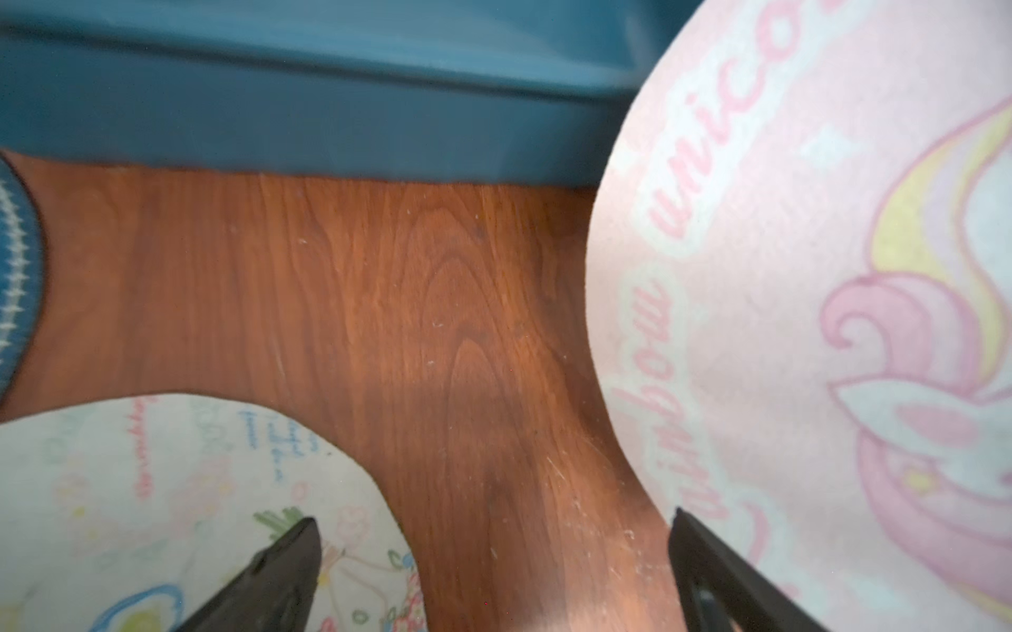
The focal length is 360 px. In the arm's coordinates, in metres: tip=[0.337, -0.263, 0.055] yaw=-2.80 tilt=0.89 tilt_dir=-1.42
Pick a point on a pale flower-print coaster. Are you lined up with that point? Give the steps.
Pale flower-print coaster: pixel (149, 490)
Where the gripper would land, going straight down: (475, 514)
Gap right in the image ≈ -0.103 m
Gap up in the image ≈ 0.009 m
Image right, in the arm's axes = (cos(yaw), sin(yaw)) = (cos(-2.80), sin(-2.80)) = (-0.942, -0.335)
Image up, in the arm's axes = (-sin(yaw), cos(yaw)) = (0.335, -0.942)
Move = gap right × image right + gap up × image up = -0.103 × (-0.942, -0.335) + 0.009 × (0.335, -0.942) = (0.100, 0.026) m
Goal = tip + move = (0.337, -0.263) + (0.100, 0.026) = (0.437, -0.237) m
Distance to move = √(0.100² + 0.026²) = 0.103 m
Lined up (within 0.02 m)? 0.103 ≥ 0.02, so no
